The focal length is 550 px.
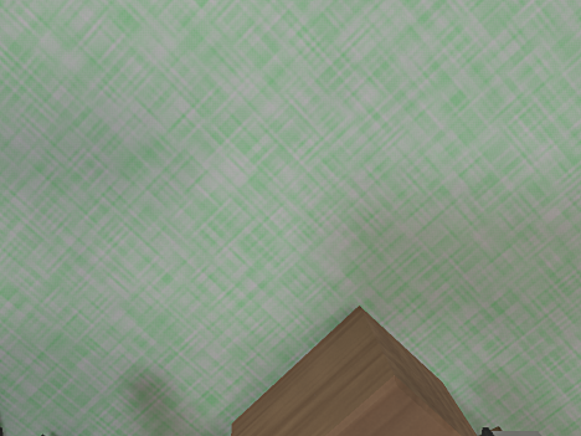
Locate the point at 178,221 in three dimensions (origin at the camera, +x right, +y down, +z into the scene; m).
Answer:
(-0.039, 0.001, 0.188)

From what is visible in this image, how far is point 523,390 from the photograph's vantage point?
215mm

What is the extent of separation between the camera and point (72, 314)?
0.193m

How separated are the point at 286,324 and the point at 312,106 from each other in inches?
3.08

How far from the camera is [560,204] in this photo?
198 millimetres

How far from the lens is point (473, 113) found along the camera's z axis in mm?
187

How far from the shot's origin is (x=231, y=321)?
199mm

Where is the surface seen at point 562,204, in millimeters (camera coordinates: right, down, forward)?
(92, -4, 198)

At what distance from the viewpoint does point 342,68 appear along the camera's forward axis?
18.0cm

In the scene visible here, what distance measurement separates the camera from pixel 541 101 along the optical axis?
0.188 meters

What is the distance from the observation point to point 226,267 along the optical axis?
0.193 m

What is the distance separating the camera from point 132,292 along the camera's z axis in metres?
0.193

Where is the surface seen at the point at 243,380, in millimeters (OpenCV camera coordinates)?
(-18, 61, 205)
